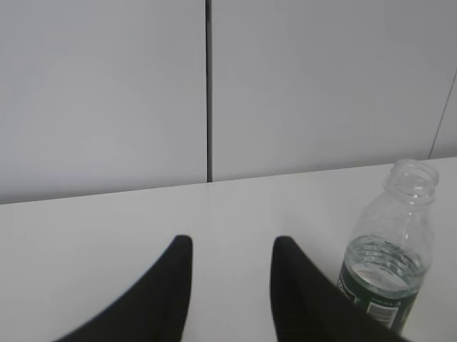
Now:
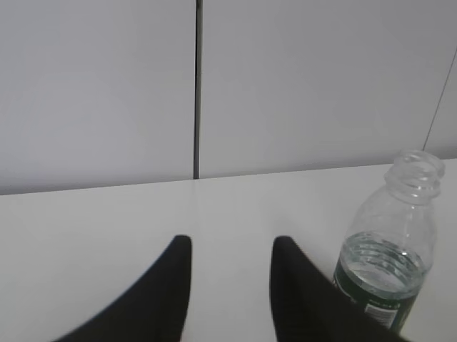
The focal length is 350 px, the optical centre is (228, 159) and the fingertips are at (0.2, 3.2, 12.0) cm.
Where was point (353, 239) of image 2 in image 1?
[357, 241]
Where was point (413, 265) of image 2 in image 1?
[414, 265]
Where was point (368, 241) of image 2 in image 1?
[372, 242]
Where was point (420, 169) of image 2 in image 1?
[415, 179]
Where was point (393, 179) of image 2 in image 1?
[391, 188]
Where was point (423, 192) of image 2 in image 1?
[419, 199]
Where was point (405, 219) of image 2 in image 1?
[404, 223]
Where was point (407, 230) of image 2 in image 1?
[406, 233]
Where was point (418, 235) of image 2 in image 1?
[417, 237]
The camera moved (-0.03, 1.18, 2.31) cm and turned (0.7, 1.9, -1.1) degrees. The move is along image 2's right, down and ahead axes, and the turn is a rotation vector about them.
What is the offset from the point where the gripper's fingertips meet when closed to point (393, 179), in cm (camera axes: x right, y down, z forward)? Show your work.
In image 1: (391, 188)
Lens distortion: small
Corrected for the turn = (391, 188) rotated by (-0.7, -1.9, 1.1) degrees = (377, 195)
Parallax in x = 377 − 393 = -16 px
Pixels from centre = 377 − 228 = 149 px
Depth = (focal length × move right − pixels from centre × move ahead) ÷ parallax = (350 × (-0.03) − 149 × 2.31) ÷ (-16) = (-10.5 − 344.19) ÷ (-16) = -354.69 ÷ (-16) = 22.2 cm
Right of the camera = (x − centre x) × depth ÷ focal length = (393 − 228) × 22.2 ÷ 350 = 10.5 cm
Down from the camera = (y − centre y) × depth ÷ focal length = (179 − 159) × 22.2 ÷ 350 = 1.3 cm
From the fingertips = (right, down, depth) − fingertips = (10.5, 1.3, 22.2) − (0.2, 3.2, 12.0) = (10.3, -1.9, 10.2) cm
If I closed now, would that point be between the fingertips? no
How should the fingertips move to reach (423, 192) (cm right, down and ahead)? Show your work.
In image 1: (419, 199)
Lens distortion: small
Corrected for the turn = (419, 199) rotated by (-0.7, -1.9, 1.1) degrees = (404, 206)
Parallax in x = 404 − 423 = -19 px
Pixels from centre = 404 − 228 = 176 px
Depth = (focal length × move right − pixels from centre × move ahead) ÷ parallax = (350 × (-0.03) − 176 × 2.31) ÷ (-19) = (-10.5 − 406.56) ÷ (-19) = -417.06 ÷ (-19) = 22.0 cm
Right of the camera ≈ 12.1 cm
Down from the camera ≈ 2.0 cm
From the fingertips = (right, down, depth) − fingertips = (12.1, 2.0, 22.0) − (0.2, 3.2, 12.0) = (11.9, -1.2, 10.0) cm
If I closed now, would that point be between the fingertips? no
